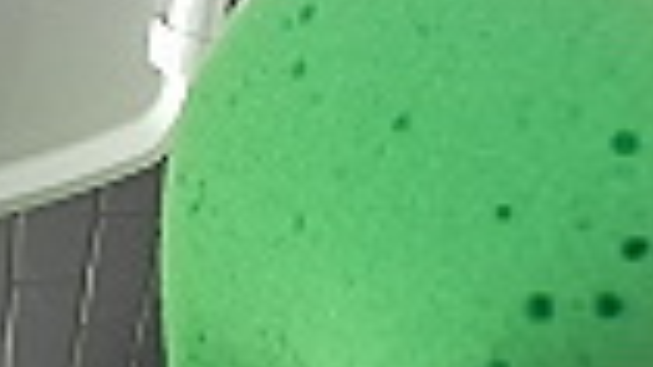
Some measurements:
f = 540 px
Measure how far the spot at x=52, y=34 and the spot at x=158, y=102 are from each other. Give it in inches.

1.7

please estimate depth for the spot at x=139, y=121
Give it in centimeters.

21.7

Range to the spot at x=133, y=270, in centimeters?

61.4

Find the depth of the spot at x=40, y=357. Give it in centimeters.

59.3

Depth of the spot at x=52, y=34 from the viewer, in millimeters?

195

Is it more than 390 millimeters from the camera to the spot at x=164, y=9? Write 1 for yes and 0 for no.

0

